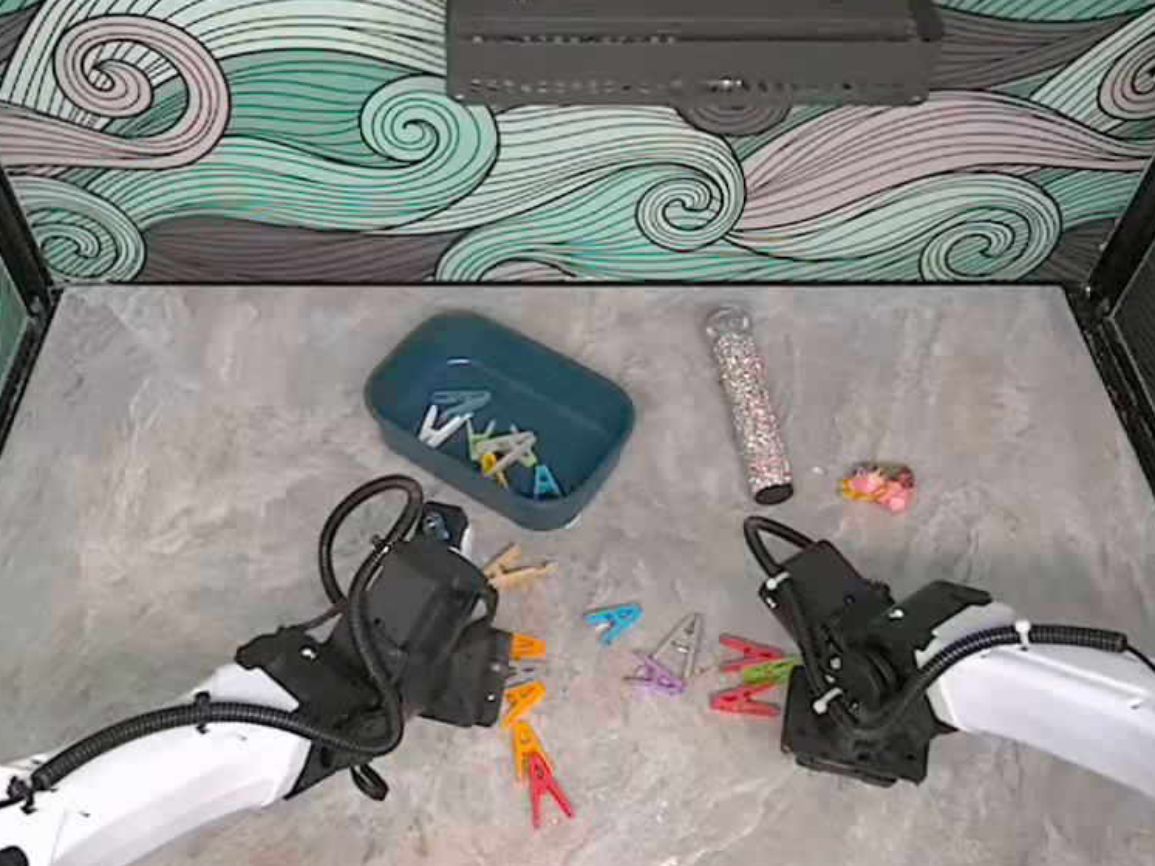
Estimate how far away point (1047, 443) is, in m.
1.109
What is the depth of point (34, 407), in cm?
113.6
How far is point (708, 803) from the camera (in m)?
0.876
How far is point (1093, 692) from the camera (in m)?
0.542
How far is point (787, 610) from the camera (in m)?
0.760
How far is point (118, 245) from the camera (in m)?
1.239
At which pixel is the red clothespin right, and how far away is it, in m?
(741, 653), 0.952 m
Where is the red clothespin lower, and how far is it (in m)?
(543, 780), 0.878 m
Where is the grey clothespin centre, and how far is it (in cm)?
(681, 653), 95.0 cm
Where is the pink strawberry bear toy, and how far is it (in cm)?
(874, 481), 103.6 cm
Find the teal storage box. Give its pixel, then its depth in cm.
(509, 422), 111.1 cm
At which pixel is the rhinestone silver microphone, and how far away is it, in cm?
(769, 466), 104.4 cm
